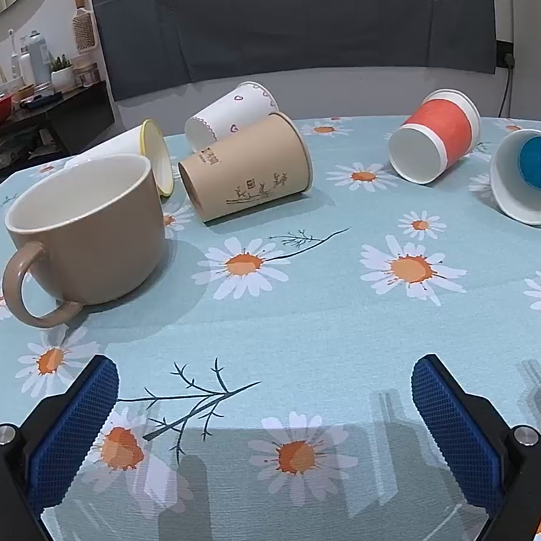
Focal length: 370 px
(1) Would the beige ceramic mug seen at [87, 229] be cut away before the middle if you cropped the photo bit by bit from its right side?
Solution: No.
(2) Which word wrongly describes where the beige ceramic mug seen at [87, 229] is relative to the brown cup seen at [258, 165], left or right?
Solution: Right.
